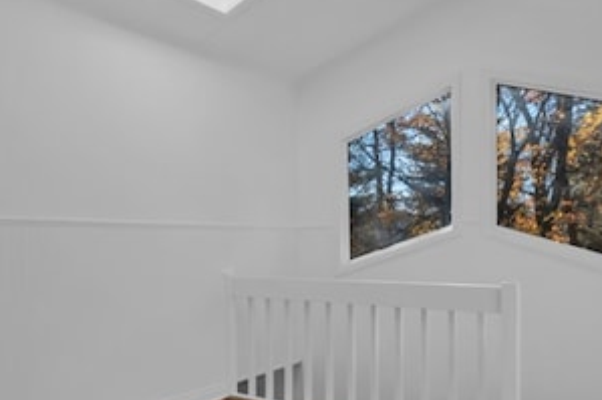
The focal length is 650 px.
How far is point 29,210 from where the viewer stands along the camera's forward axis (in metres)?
3.05

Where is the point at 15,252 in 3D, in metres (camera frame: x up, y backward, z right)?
(-0.25, -2.96, -1.34)

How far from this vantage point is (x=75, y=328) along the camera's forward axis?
10.6 ft

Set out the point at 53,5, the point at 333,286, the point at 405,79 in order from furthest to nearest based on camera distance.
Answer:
the point at 405,79, the point at 333,286, the point at 53,5

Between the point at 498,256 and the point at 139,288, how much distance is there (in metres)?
2.32

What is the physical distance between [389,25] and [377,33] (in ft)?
0.36

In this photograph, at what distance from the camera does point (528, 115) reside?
4405mm

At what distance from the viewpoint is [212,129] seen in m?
4.28

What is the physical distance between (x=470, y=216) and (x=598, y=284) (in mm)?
866

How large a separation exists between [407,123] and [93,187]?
239 cm

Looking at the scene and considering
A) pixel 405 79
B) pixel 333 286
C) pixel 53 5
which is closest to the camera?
pixel 53 5

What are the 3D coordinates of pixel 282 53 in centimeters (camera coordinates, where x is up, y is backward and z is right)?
(104, -462, -14)

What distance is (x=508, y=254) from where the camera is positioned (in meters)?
4.35

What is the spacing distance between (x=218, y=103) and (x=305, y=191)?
116 centimetres

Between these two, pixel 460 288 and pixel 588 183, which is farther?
pixel 588 183

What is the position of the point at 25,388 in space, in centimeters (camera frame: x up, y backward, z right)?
(-89, -296, -130)

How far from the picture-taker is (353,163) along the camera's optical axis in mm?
5038

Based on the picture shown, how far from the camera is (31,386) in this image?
2.99m

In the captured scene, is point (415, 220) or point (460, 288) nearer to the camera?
point (460, 288)

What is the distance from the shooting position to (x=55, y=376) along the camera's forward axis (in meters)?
3.11

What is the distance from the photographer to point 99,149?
344 centimetres

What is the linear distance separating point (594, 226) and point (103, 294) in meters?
2.99
